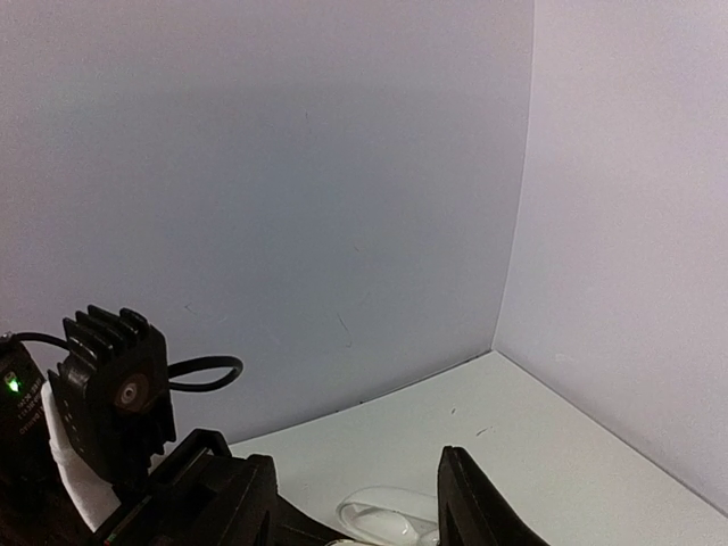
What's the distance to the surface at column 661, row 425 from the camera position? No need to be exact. I'd say 458 mm.
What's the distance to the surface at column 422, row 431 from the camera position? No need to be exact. 563 mm, roughly.
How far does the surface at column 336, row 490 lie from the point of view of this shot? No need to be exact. The camera is 461 mm from the surface at column 336, row 490.
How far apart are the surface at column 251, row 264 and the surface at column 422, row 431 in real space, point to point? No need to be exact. About 356 mm apart.
